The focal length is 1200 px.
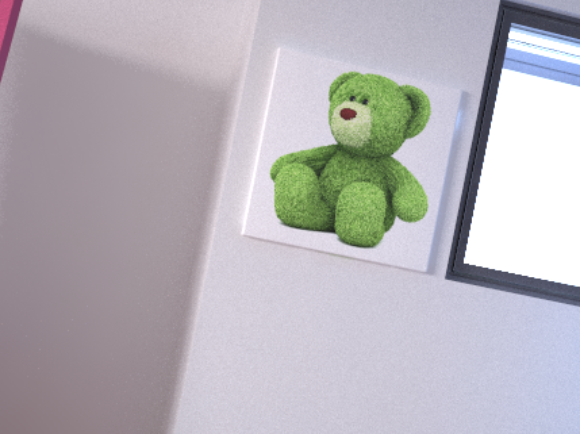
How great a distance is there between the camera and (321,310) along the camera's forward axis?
2.80 m

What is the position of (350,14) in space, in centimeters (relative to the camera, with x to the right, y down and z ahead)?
(14, -47, 283)

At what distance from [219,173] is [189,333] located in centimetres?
40

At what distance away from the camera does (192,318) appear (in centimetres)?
287

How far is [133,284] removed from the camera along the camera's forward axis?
3091 millimetres

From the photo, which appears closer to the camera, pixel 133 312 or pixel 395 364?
pixel 395 364

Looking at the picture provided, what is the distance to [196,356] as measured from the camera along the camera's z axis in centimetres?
275

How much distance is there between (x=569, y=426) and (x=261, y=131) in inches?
40.8

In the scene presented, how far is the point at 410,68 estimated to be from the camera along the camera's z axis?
285 cm

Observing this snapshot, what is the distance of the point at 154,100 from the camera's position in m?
3.11

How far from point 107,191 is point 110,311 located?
31 centimetres

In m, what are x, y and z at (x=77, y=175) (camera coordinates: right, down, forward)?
(-0.54, -0.11, 3.07)

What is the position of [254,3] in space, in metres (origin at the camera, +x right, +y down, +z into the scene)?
(-0.08, -0.51, 2.91)

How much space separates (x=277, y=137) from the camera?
9.11 feet

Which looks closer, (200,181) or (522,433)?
(522,433)

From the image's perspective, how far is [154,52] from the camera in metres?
3.12

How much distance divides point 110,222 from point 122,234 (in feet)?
0.14

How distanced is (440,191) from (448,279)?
22 cm

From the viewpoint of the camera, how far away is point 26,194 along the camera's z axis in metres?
3.05

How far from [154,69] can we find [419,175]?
2.51 feet
